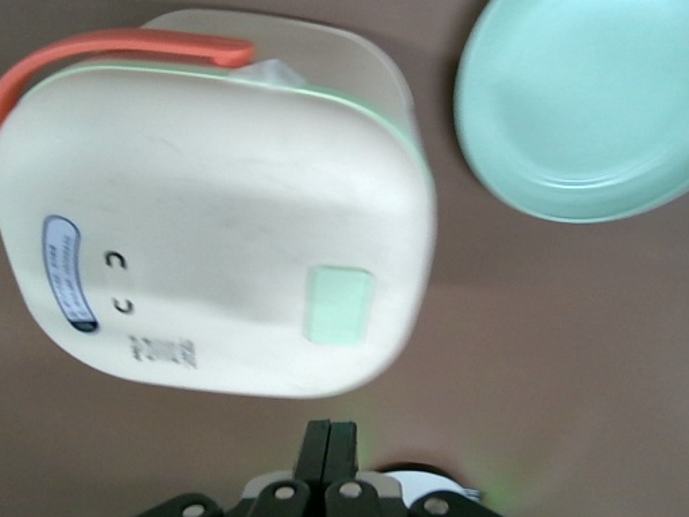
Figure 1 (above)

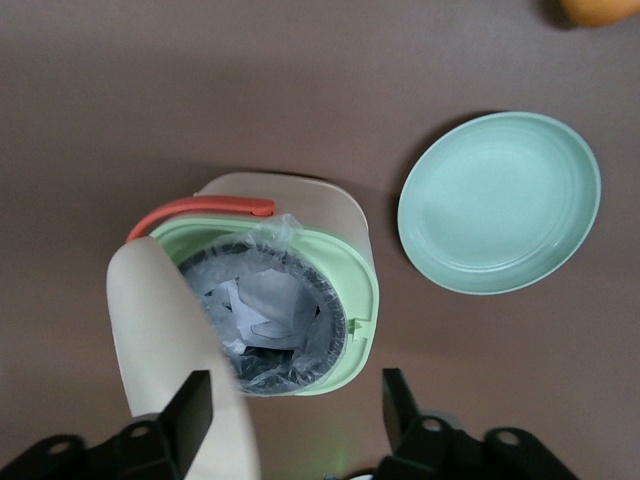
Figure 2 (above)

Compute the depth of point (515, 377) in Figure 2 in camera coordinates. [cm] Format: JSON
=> {"answer_cm": 51.7}
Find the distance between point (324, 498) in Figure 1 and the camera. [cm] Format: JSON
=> {"answer_cm": 11.6}
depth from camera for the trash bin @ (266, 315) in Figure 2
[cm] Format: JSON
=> {"answer_cm": 30.4}
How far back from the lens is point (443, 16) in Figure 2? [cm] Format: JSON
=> {"answer_cm": 34.0}
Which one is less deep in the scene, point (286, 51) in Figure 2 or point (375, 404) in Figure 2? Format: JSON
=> {"answer": "point (286, 51) in Figure 2"}
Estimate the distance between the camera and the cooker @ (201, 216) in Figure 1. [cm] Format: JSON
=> {"answer_cm": 20.4}
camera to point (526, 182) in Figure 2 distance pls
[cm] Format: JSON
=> {"answer_cm": 39.6}
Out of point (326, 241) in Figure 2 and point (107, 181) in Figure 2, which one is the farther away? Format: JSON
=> {"answer": "point (107, 181) in Figure 2"}
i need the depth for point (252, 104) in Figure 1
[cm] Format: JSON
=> {"answer_cm": 19.6}
